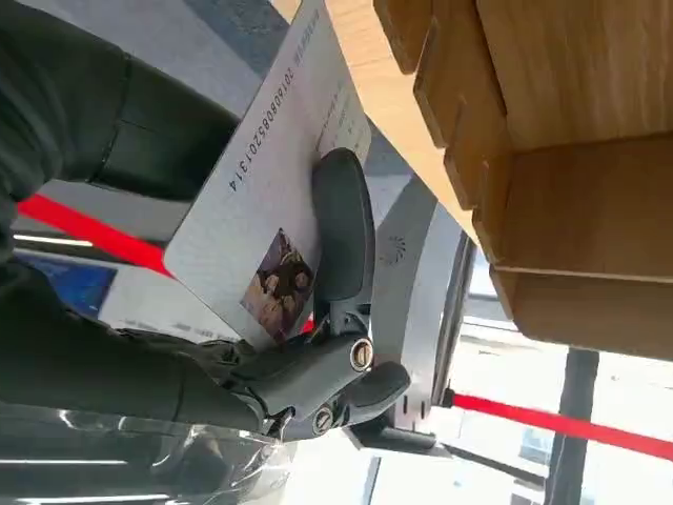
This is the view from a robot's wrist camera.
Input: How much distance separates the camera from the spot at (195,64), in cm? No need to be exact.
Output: 166 centimetres.
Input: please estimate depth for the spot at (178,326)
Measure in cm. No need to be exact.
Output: 379 centimetres.
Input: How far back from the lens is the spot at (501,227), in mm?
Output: 170 millimetres.
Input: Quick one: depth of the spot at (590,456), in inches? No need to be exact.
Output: 113 inches.
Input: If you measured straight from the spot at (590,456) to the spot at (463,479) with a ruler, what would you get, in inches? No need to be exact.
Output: 33 inches.
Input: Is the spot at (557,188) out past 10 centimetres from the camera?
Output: Yes.
